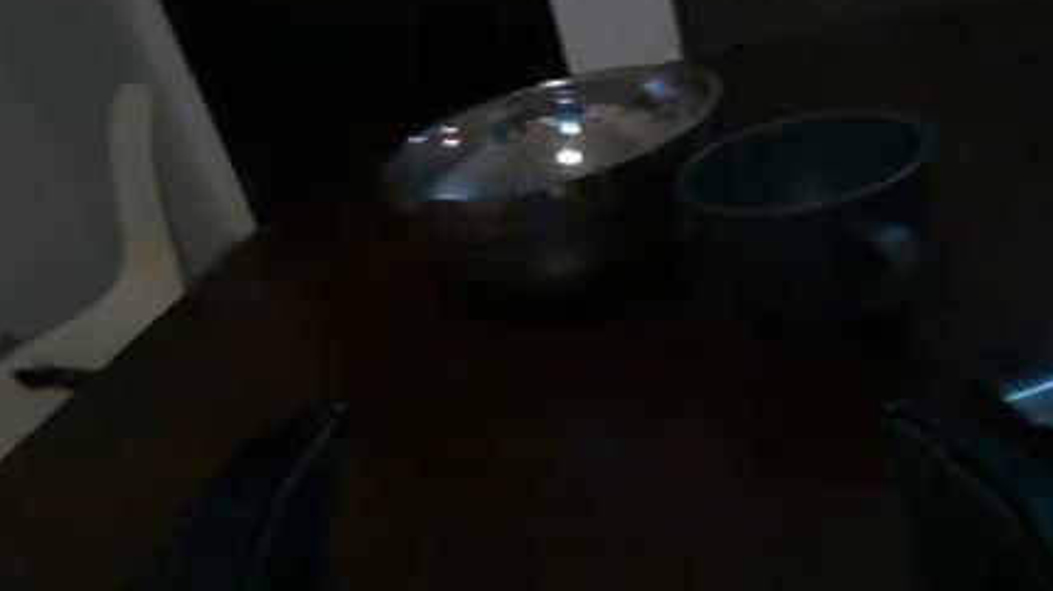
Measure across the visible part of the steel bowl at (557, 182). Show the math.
Physical size ≈ 12.7 cm
Edge pixels: (416, 229), (694, 137)
Size in pixels = sqrt((694 - 416)^2 + (229 - 137)^2) = 293 px
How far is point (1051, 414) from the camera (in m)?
0.287
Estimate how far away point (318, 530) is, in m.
0.095
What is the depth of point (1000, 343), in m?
0.323
